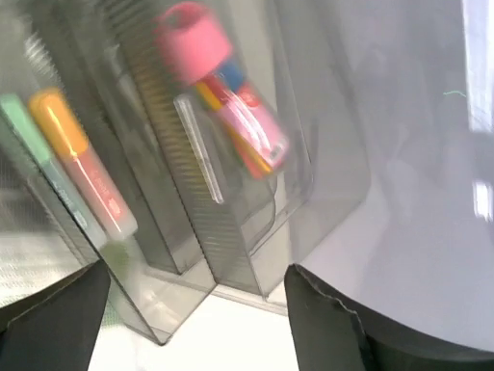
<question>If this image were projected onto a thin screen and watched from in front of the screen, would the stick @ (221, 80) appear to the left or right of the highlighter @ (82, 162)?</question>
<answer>right</answer>
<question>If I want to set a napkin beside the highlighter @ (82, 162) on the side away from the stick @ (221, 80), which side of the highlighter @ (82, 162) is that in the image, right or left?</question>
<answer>left</answer>
